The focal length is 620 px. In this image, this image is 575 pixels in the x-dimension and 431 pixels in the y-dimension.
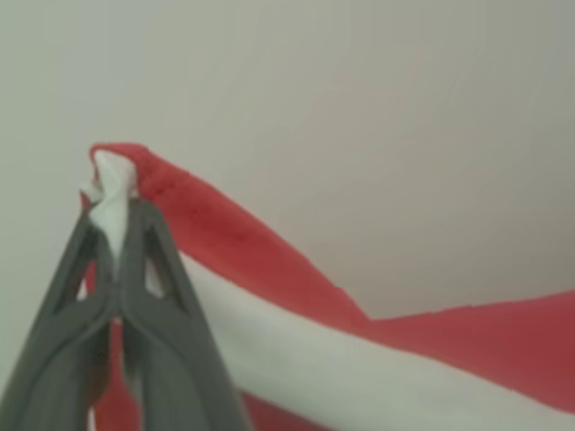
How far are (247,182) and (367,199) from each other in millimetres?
104

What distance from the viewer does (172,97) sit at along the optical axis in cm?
25.2

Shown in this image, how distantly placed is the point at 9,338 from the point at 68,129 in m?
0.098

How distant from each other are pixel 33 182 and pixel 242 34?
10.9cm

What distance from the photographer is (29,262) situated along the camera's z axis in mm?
244

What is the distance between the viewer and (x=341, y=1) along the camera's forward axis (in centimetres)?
30.3

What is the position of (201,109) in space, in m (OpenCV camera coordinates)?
(-0.036, -0.046, 0.261)

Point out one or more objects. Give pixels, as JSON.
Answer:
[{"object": "garment", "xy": [563, 353]}]

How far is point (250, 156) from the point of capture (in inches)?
11.40

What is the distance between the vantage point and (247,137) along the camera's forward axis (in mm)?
287

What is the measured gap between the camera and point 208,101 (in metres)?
0.262

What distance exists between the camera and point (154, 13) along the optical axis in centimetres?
23.9

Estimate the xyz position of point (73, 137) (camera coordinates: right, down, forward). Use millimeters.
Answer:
(-86, -32, 238)

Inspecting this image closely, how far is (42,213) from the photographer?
241mm
